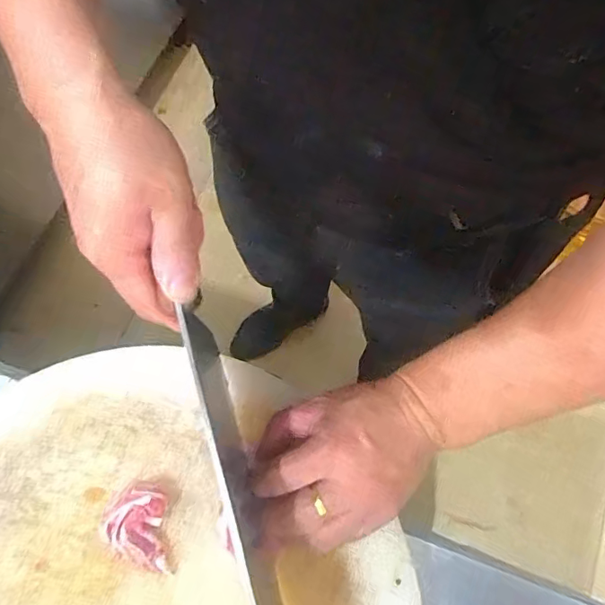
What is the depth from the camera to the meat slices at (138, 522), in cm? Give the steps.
Edges: (152, 482), (153, 572)
True span parallel to the image plane: about 5.8 cm
Span in the image = sqrt((153 - 152)^2 + (572 - 482)^2) = 90 px
Focal length: about 500 px
Distance from the camera = focal length * true span / span in the image = 500 * 5.8 / 90 = 32.2 cm
